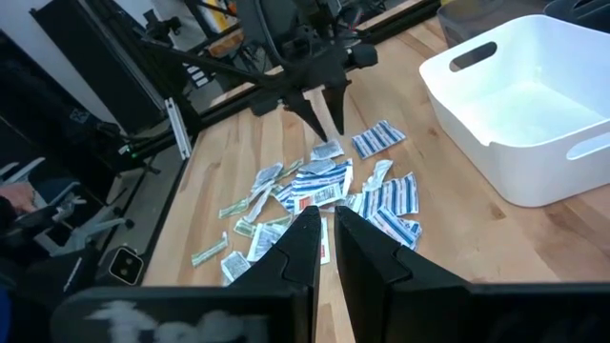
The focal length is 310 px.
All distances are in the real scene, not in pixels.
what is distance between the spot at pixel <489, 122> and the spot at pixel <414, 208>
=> approx. 14.9 centimeters
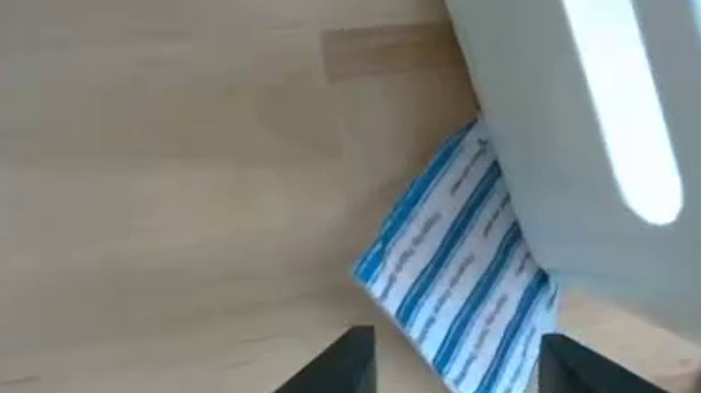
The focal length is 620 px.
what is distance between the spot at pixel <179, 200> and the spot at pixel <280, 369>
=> approx. 4.7 centimeters
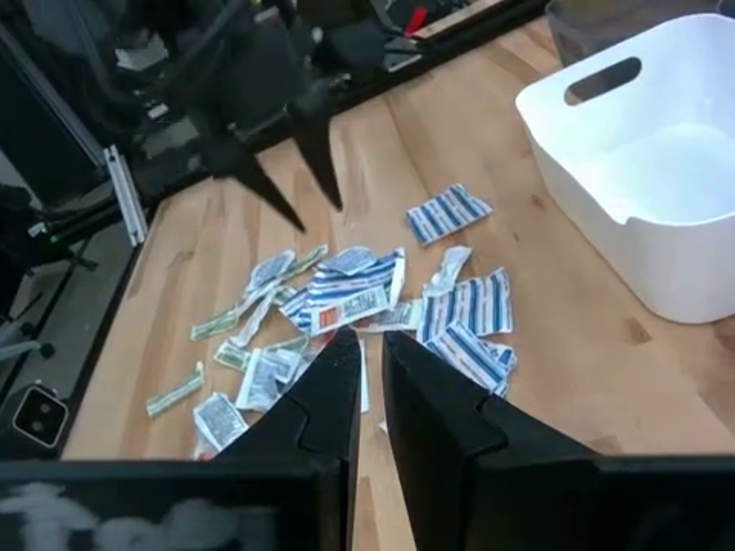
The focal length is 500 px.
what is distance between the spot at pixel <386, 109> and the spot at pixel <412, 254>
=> approx. 31.3 centimeters
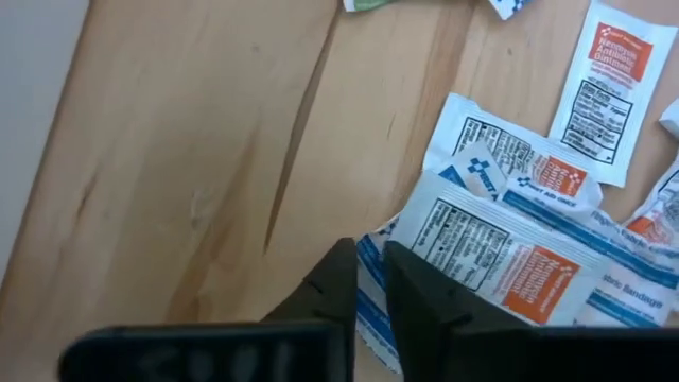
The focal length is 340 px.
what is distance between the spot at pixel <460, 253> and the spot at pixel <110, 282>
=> approx. 10.2 centimeters
